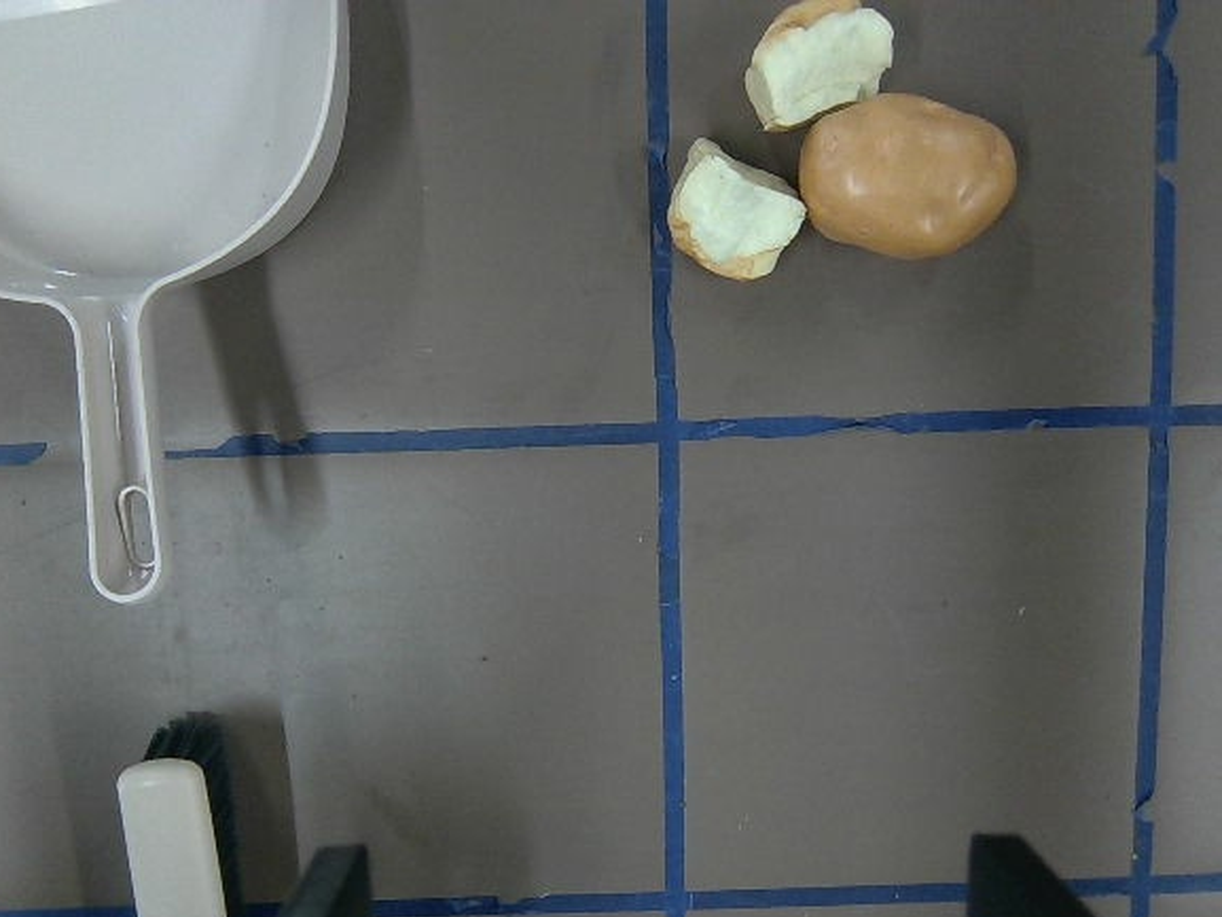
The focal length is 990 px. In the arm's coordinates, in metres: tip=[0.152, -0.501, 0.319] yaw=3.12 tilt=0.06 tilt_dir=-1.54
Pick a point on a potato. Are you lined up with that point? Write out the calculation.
Potato: pixel (907, 174)
Going straight down, the gripper lands at: (618, 593)
Error right in the picture ≈ 0.128 m
Error up in the picture ≈ 0.185 m
Picture right, in the arm's axes = (cos(yaw), sin(yaw)) = (cos(3.12), sin(3.12)) = (-1.000, 0.022)
Picture up, in the arm's axes = (-sin(yaw), cos(yaw)) = (-0.022, -1.000)
Move = error right × picture right + error up × picture up = 0.128 × (-1.000, 0.022) + 0.185 × (-0.022, -1.000) = (-0.132, -0.182) m
New position = tip + move = (0.152, -0.501) + (-0.132, -0.182) = (0.020, -0.683) m
Length of the move = √((-0.132)² + (-0.182)²) = 0.225 m
Lined up (within 0.02 m)? 0.225 ≥ 0.02, so no
